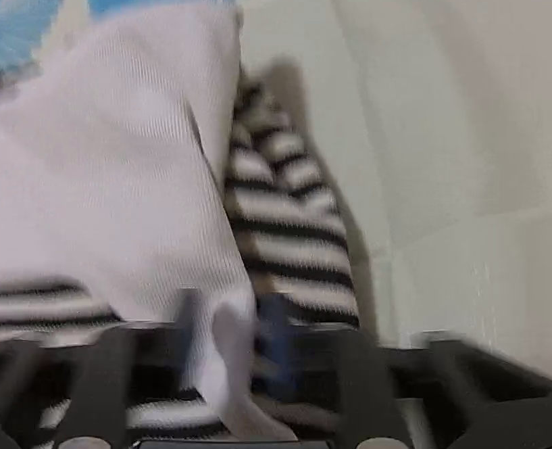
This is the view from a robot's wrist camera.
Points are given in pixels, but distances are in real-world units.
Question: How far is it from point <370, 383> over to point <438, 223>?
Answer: 5.8 inches.

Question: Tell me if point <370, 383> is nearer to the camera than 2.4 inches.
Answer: No.

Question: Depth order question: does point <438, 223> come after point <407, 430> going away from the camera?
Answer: Yes.

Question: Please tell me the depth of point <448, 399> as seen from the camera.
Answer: 2.8 inches.

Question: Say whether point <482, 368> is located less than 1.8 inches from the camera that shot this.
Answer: No.

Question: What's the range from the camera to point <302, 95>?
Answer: 10.4 inches.

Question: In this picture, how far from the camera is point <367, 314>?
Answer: 8.3 inches.

